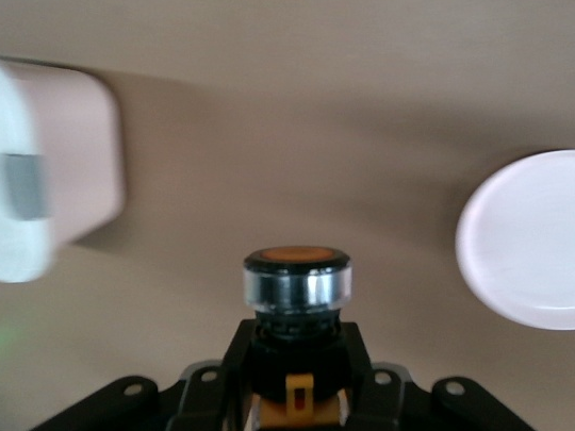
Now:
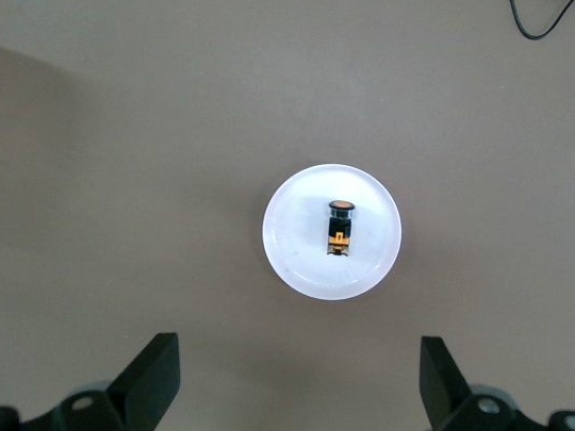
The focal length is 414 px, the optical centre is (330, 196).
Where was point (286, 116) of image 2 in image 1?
[476, 89]
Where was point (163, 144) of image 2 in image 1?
[318, 152]
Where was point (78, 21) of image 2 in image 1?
[198, 23]
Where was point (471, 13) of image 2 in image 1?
out of view
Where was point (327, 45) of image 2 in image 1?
out of view
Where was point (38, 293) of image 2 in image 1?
[220, 322]
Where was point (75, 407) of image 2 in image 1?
on the gripper
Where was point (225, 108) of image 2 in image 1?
[388, 93]
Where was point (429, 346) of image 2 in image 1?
on the gripper
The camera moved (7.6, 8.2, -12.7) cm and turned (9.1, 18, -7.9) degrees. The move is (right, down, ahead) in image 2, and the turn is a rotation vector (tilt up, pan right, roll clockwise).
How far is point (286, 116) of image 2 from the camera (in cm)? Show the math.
Match in image 1: (476, 89)
Lens distortion: small
Corrected for the turn = (476, 89) rotated by (-9.1, -18, 7.9) degrees = (346, 172)
Disparity in x = 346 − 286 = 60 px
Pixels from centre = 346 − 330 = 16 px
Depth = (focal length × move right − pixels from centre × move ahead) / disparity = (414 × 7.6 − 16 × (-12.7)) / 60 = (3146.4 − (-203.2)) / 60 = 3349.6 / 60 = 55.8 cm
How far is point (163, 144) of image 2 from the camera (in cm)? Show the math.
Match in image 1: (318, 152)
Lens distortion: small
Corrected for the turn = (318, 152) rotated by (-9.1, -18, 7.9) degrees = (185, 207)
Disparity in y = 207 − 144 = 63 px
Pixels from centre = 207 − 196 = 11 px
Depth = (focal length × move down − pixels from centre × move ahead) / disparity = (414 × 8.2 − 11 × (-12.7)) / 63 = (3394.8 − (-139.7)) / 63 = 3534.5 / 63 = 56.1 cm
